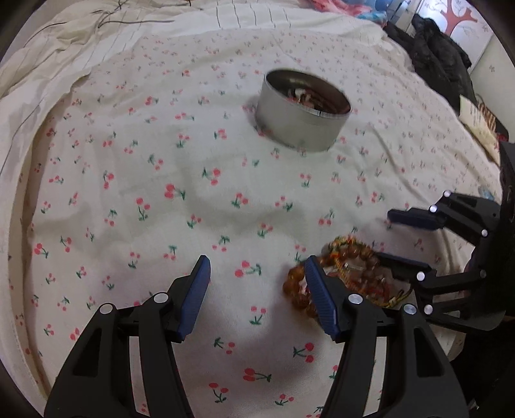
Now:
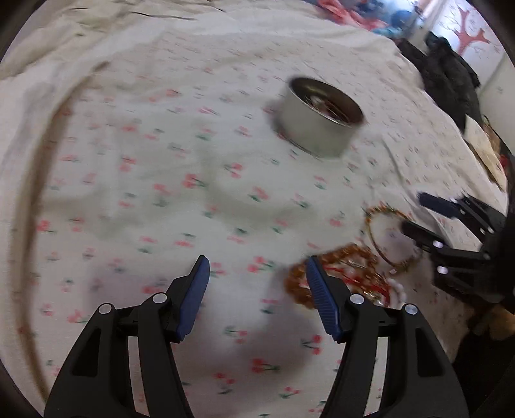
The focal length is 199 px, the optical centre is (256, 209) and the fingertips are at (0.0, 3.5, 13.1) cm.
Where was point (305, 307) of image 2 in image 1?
[297, 314]
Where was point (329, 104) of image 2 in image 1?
[313, 95]
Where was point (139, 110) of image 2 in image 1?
[118, 122]
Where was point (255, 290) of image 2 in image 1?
[244, 299]
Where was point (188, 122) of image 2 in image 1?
[166, 129]
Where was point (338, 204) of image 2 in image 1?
[327, 202]
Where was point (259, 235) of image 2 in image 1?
[244, 242]
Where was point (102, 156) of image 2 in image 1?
[85, 174]
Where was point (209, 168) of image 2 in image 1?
[189, 176]
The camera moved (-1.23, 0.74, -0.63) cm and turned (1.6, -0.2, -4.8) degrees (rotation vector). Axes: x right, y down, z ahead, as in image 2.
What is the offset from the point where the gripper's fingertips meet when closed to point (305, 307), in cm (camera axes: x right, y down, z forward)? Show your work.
Match in image 1: (297, 314)
Lens distortion: too large to triangulate
Depth ≈ 12.3 cm
Right of the camera ≈ 3.5 cm
Down from the camera ≈ 6.8 cm
From the fingertips = (right, down, depth) - fingertips = (3.5, 6.8, 12.3) - (0.0, 3.5, 13.1) = (3.5, 3.3, -0.8) cm
Would the fingertips close on that exact spot? no
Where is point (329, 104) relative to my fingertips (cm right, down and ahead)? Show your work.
Match in image 1: (313, 95)
Lens distortion: too large to triangulate
Depth ≈ 21.9 cm
Right of the camera ≈ 9.4 cm
Down from the camera ≈ -13.5 cm
From the fingertips = (right, down, depth) - fingertips = (9.4, -13.5, 21.9) - (0.0, 3.5, 13.1) = (9.4, -17.0, 8.8) cm
Would the fingertips close on that exact spot? no
